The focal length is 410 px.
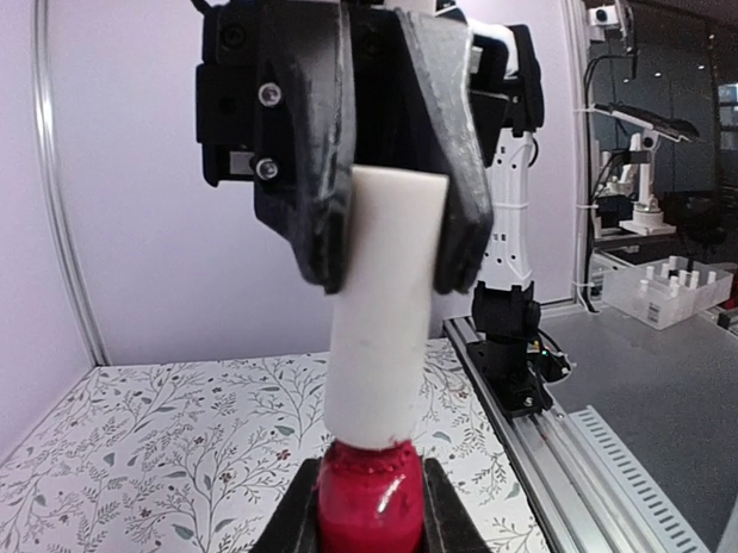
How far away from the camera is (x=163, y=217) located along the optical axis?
2.218 ft

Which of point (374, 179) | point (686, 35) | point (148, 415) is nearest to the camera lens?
point (374, 179)

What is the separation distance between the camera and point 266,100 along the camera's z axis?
9.8 cm

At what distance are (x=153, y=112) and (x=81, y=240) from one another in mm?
298

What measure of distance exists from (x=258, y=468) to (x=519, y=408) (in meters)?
0.325

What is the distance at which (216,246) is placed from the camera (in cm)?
69.8

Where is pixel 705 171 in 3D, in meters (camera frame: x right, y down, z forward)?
(3.546, -1.094, 3.172)

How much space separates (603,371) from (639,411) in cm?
10.7

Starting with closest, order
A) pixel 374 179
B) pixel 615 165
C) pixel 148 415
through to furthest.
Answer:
pixel 374 179, pixel 148 415, pixel 615 165

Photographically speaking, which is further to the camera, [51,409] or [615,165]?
[615,165]

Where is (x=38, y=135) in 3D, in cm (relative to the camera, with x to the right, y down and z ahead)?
(-64.9, -27.5, 58.2)

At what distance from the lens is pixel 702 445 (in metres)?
0.336

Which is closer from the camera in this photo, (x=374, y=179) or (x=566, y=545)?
(x=374, y=179)

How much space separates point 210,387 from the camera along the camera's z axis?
612mm

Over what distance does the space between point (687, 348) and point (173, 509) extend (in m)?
0.774

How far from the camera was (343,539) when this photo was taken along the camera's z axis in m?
0.061

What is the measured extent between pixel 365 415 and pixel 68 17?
93.6cm

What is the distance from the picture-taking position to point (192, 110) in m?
0.625

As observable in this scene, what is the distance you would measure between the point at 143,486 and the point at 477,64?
0.523 metres

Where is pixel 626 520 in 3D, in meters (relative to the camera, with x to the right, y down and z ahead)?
(0.241, 0.230, 0.282)

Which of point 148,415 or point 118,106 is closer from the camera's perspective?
point 148,415

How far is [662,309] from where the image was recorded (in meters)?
0.593

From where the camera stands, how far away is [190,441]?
1.569ft
